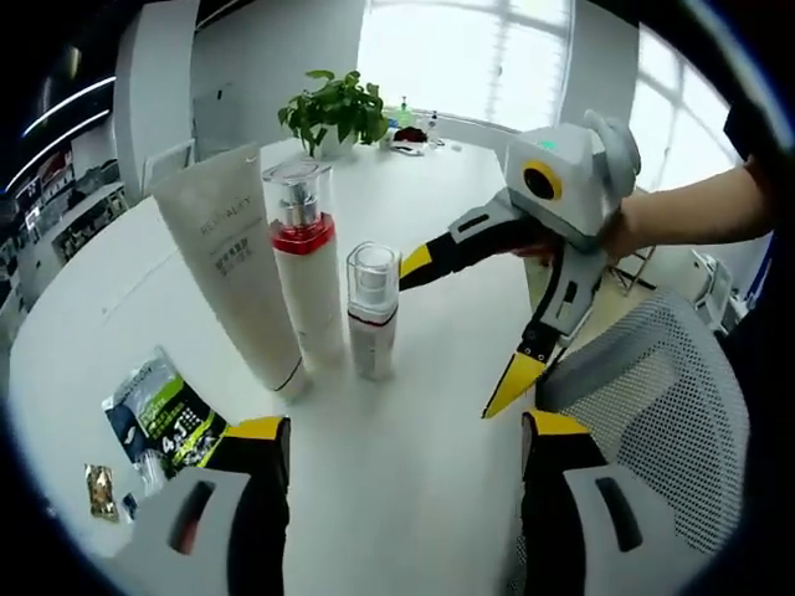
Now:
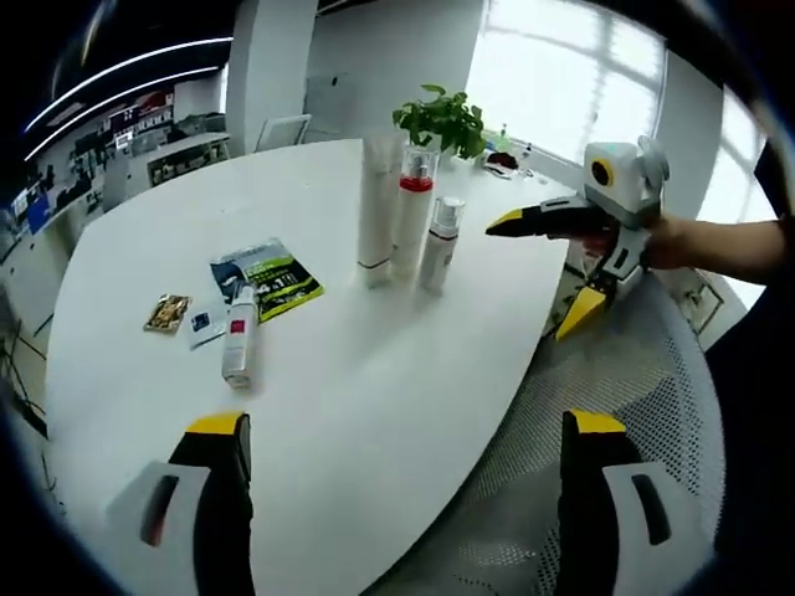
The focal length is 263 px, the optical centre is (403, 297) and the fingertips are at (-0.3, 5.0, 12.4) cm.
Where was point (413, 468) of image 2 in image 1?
out of view
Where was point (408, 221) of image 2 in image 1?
[308, 297]
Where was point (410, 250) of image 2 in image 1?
[327, 330]
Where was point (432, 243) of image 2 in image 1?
[360, 331]
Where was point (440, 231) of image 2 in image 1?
[366, 314]
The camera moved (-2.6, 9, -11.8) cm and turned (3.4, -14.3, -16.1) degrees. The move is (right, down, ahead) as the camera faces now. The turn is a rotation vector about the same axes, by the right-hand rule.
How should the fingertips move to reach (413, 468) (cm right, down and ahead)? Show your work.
Same point in image 1: out of view, so can't triangulate
Depth ≈ 17.6 cm
Right of the camera ≈ 0.8 cm
Down from the camera ≈ 13.6 cm
From the fingertips = (right, down, depth) - fingertips = (0.8, 13.6, 17.6) - (-0.3, 5.0, 12.4) = (1.1, 8.6, 5.2) cm
Between the fingers? no
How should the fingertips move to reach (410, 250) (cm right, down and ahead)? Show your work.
Same point in image 1: (327, 330)
Lens distortion: small
Corrected for the turn = (327, 330) rotated by (-3.4, 14.3, 16.1) degrees = (386, 331)
Disparity in y = 331 - 250 = 81 px
Pixels from centre = 331 - 297 = 34 px
Depth = (focal length * move down - pixels from centre * move ahead) / disparity = (263 * 9 - 34 * (-11.8)) / 81 = (2367 - (-401.2)) / 81 = 2768.2 / 81 = 34.2 cm
Right of the camera = (x - centre x) * depth / focal length = (410 - 403) * 34.2 / 263 = 0.9 cm
Down from the camera = (y - centre y) * depth / focal length = (250 - 297) * 34.2 / 263 = -6.1 cm
From the fingertips = (right, down, depth) - fingertips = (0.9, -6.1, 34.2) - (-0.3, 5.0, 12.4) = (1.2, -11.1, 21.8) cm
Between the fingers? no
